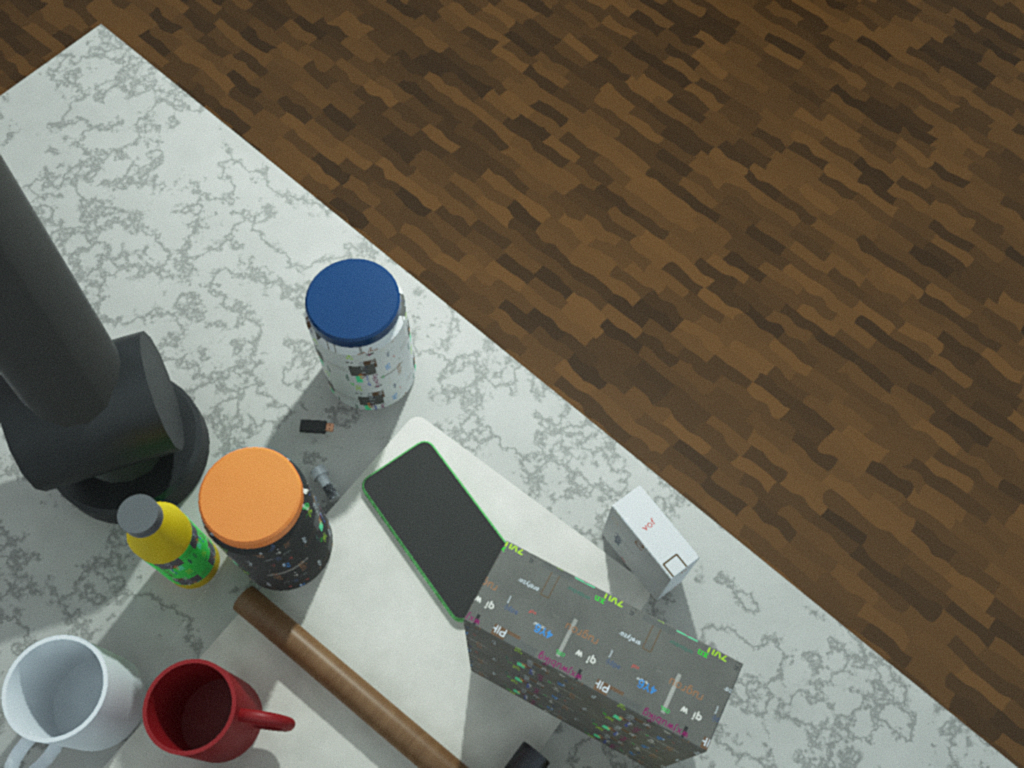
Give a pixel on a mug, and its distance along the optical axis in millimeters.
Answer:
(204, 711), 823 millimeters

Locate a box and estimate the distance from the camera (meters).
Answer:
(596, 661), 0.629 meters

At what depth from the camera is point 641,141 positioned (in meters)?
2.07

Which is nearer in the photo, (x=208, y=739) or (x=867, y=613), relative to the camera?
(x=208, y=739)

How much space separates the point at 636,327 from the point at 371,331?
1.13m

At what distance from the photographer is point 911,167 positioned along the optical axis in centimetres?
205.0

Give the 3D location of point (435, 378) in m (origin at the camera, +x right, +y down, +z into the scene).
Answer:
(-0.073, -0.005, 0.955)

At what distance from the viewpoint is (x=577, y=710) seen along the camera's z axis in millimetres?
731

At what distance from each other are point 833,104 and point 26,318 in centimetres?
183.1

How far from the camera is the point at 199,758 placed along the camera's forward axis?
758mm

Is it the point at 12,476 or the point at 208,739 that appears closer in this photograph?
the point at 208,739

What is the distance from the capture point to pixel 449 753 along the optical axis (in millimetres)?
799

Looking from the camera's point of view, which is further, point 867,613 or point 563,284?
point 563,284

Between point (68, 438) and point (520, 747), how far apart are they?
1.410 ft

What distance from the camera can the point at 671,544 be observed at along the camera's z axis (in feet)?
2.64

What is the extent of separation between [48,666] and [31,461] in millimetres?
167

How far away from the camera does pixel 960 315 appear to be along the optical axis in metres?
1.91

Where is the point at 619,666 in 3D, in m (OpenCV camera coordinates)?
(0.067, 0.177, 0.628)

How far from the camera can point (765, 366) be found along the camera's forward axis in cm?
186.2
